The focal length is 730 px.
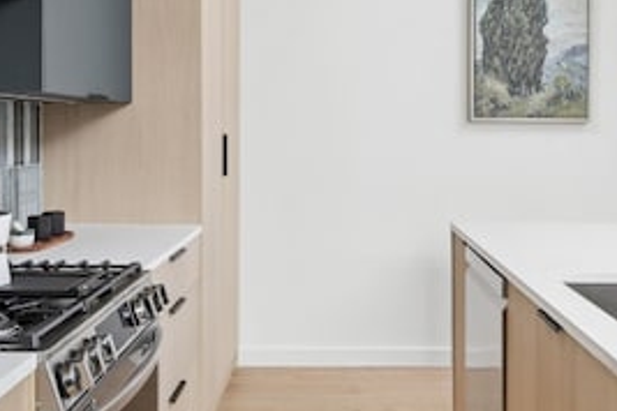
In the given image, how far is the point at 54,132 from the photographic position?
282 cm

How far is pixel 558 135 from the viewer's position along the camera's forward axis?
3690 mm

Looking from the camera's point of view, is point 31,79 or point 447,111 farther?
point 447,111

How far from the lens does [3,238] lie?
5.84 feet

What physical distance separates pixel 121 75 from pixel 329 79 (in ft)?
4.34

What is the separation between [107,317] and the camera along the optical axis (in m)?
1.61

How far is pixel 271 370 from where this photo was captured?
149 inches

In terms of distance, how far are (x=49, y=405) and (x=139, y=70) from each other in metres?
1.73

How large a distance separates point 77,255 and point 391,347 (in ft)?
6.72

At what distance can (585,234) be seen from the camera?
2.45 meters

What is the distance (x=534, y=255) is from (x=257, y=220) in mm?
1999

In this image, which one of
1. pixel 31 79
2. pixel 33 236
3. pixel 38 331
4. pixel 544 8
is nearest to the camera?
pixel 38 331

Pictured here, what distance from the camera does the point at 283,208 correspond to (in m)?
3.82

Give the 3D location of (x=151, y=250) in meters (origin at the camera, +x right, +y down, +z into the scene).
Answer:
(-0.46, 0.12, 2.27)

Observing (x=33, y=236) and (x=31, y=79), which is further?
(x=33, y=236)

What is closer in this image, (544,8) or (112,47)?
(112,47)

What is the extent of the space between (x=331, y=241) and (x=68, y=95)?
6.26ft

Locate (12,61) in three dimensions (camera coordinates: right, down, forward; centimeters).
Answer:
(-78, -39, 197)

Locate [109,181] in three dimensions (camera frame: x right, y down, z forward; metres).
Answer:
(-0.73, -0.10, 2.81)

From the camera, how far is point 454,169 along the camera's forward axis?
12.3ft

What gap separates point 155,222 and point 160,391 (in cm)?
78

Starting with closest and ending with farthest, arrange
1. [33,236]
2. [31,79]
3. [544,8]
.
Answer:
[31,79]
[33,236]
[544,8]

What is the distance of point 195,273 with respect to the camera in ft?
8.87
